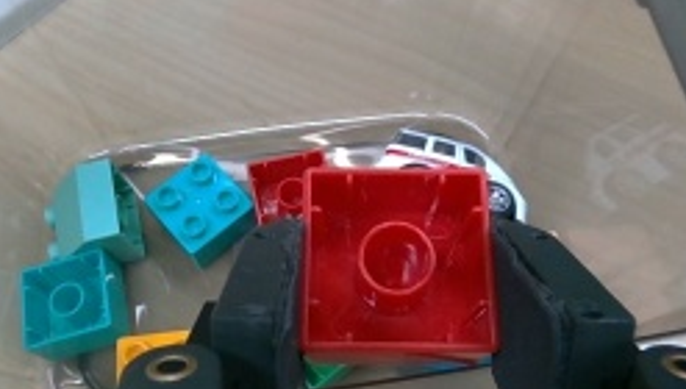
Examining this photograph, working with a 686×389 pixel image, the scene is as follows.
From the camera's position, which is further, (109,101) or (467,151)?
(109,101)

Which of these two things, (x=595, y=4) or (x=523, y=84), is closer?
(x=595, y=4)

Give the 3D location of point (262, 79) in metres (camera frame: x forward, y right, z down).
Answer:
(0.294, -0.039, -0.055)

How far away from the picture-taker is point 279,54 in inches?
11.85

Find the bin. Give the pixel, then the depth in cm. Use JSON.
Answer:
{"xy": [309, 59], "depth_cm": 30.0}

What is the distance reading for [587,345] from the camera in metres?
0.071

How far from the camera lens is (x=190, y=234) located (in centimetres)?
23.0

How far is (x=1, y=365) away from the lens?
231mm

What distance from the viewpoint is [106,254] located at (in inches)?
9.07

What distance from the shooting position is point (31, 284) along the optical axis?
222 mm

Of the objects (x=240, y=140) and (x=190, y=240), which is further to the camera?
(x=240, y=140)

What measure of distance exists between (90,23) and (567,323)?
11.69 inches

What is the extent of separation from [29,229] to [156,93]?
0.084 metres

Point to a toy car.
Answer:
(448, 154)

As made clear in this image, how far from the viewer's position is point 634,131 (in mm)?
189

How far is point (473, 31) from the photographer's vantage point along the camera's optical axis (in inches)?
12.27

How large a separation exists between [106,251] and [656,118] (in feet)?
0.639

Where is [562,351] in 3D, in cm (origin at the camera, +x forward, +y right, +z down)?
(7.2, 2.6, 1.9)

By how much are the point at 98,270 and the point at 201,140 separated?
80mm
